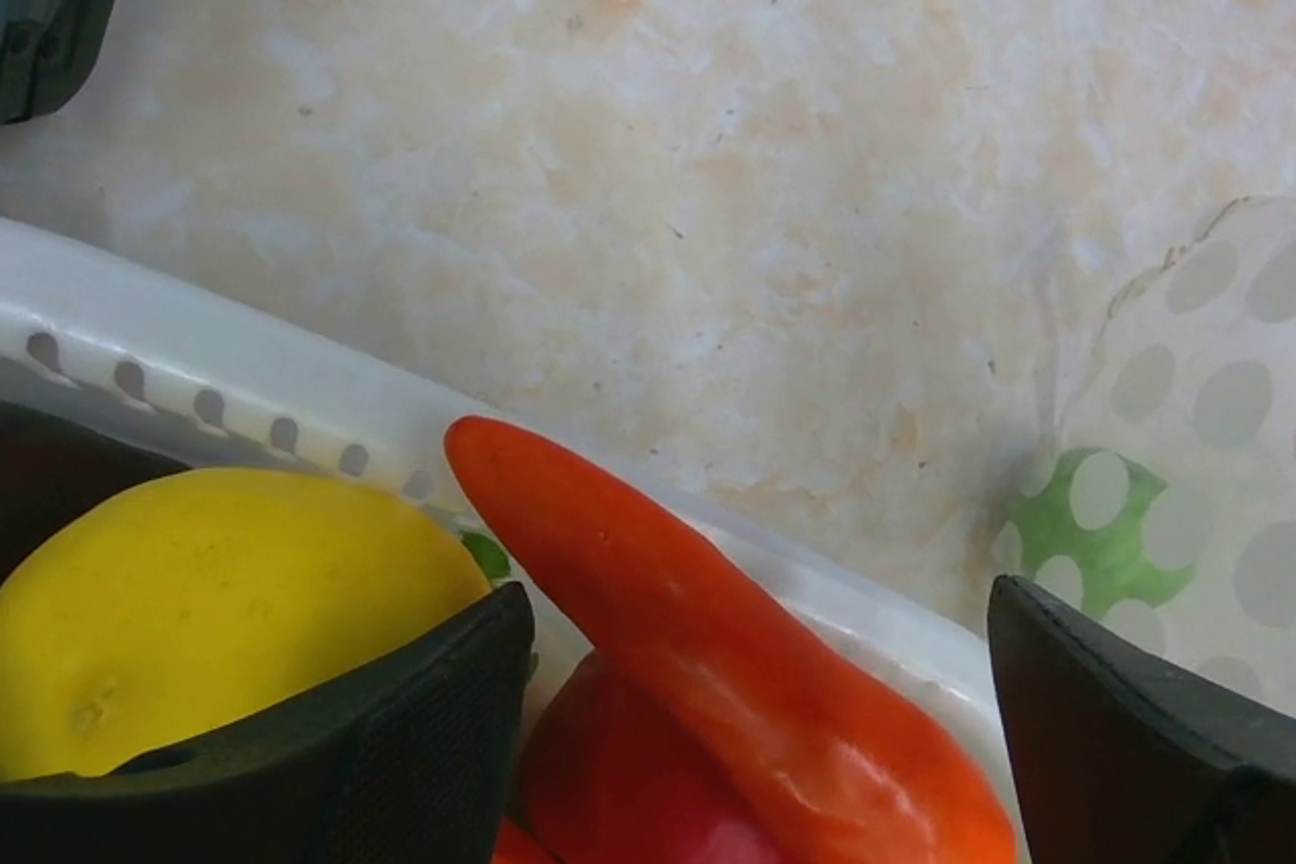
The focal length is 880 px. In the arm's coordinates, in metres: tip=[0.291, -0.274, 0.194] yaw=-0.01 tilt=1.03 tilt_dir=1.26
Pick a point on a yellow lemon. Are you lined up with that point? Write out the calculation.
Yellow lemon: pixel (178, 586)
Where the gripper would land, going straight down: (739, 595)
Error right in the image ≈ -0.085 m
Error up in the image ≈ 0.002 m
Image right, in the arm's axes = (cos(yaw), sin(yaw)) = (cos(-0.01), sin(-0.01)) = (1.000, -0.010)
Image up, in the arm's axes = (-sin(yaw), cos(yaw)) = (0.010, 1.000)
Move = error right × image right + error up × image up = -0.085 × (1.000, -0.010) + 0.002 × (0.010, 1.000) = (-0.085, 0.003) m
Goal = tip + move = (0.291, -0.274) + (-0.085, 0.003) = (0.206, -0.271) m
Distance to move = √((-0.085)² + 0.003²) = 0.085 m
Lined up (within 0.02 m)? 0.085 ≥ 0.02, so no
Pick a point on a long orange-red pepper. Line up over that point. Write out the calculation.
Long orange-red pepper: pixel (703, 646)
Where the gripper would land, going straight down: (739, 595)
Error right in the image ≈ -0.007 m
Error up in the image ≈ -0.009 m
Image right, in the arm's axes = (cos(yaw), sin(yaw)) = (cos(-0.01), sin(-0.01)) = (1.000, -0.010)
Image up, in the arm's axes = (-sin(yaw), cos(yaw)) = (0.010, 1.000)
Move = error right × image right + error up × image up = -0.007 × (1.000, -0.010) + (-0.009) × (0.010, 1.000) = (-0.007, -0.009) m
Goal = tip + move = (0.291, -0.274) + (-0.007, -0.009) = (0.284, -0.283) m
Distance to move = √((-0.007)² + (-0.009)²) = 0.011 m
Lined up already (within 0.02 m)? 0.011 < 0.02, so yes
